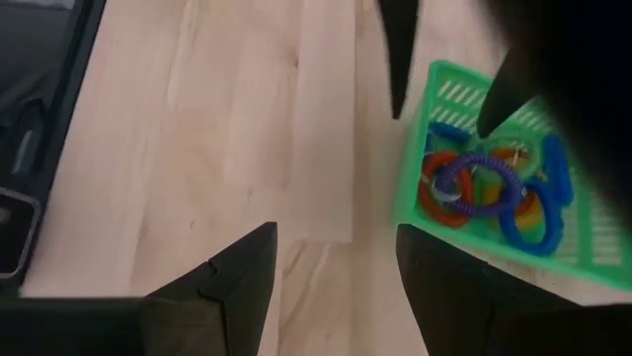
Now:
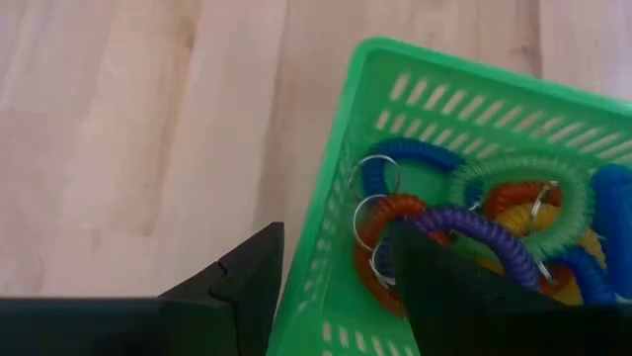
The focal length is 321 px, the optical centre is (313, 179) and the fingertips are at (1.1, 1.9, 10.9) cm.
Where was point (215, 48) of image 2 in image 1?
[313, 69]
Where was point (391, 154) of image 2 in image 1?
[436, 130]
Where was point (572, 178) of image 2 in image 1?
[532, 141]
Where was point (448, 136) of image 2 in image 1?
[464, 120]
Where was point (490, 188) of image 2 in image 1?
[488, 149]
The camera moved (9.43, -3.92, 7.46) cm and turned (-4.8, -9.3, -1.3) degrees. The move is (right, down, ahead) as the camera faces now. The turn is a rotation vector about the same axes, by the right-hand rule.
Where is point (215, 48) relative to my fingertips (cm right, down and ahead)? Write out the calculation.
Same point in image 1: (313, 69)
Lens distortion: small
Corrected for the turn = (313, 69) rotated by (4.8, 9.3, 1.3) degrees = (369, 37)
Disparity in x = 369 - 215 = 154 px
Pixels from centre = 369 - 313 = 56 px
Depth = (focal length * move right - pixels from centre * move ahead) / disparity = (321 * 9.43 - 56 * 7.46) / 154 = (3027.03 - 417.76) / 154 = 2609.27 / 154 = 16.9 cm
Right of the camera = (x - centre x) * depth / focal length = (215 - 313) * 16.9 / 321 = -5.2 cm
Down from the camera = (y - centre y) * depth / focal length = (48 - 179) * 16.9 / 321 = -6.9 cm
Offset = (right, down, depth) - fingertips = (-5.2, -6.9, 16.9) - (1.1, 1.9, 10.9) = (-6.3, -8.8, 6.0) cm
Between the fingers? no
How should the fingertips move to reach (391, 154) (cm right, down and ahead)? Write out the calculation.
Same point in image 1: (436, 130)
Lens distortion: small
Corrected for the turn = (436, 130) rotated by (4.8, 9.3, 1.3) degrees = (505, 100)
Disparity in x = 505 - 391 = 114 px
Pixels from centre = 505 - 313 = 192 px
Depth = (focal length * move right - pixels from centre * move ahead) / disparity = (321 * 9.43 - 192 * 7.46) / 114 = (3027.03 - 1432.32) / 114 = 1594.71 / 114 = 14.0 cm
Right of the camera = (x - centre x) * depth / focal length = (391 - 313) * 14.0 / 321 = 3.4 cm
Down from the camera = (y - centre y) * depth / focal length = (154 - 179) * 14.0 / 321 = -1.1 cm
Offset = (right, down, depth) - fingertips = (3.4, -1.1, 14.0) - (1.1, 1.9, 10.9) = (2.3, -3.0, 3.1) cm
Between the fingers? no
